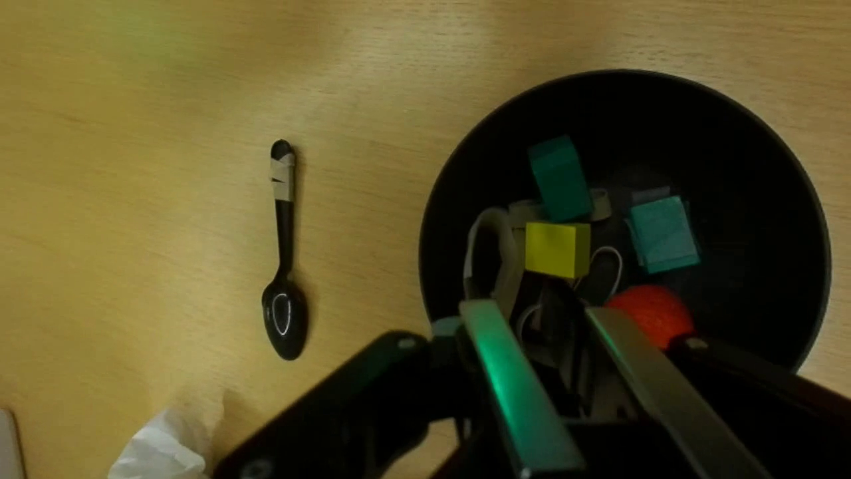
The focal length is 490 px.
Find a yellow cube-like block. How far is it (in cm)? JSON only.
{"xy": [558, 249], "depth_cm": 26.0}
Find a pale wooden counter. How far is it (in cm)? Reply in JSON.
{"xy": [373, 100], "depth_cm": 33.9}
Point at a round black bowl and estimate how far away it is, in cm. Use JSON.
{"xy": [751, 173], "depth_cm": 21.7}
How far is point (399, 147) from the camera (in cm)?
33.0
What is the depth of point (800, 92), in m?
0.25
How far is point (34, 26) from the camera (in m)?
0.47
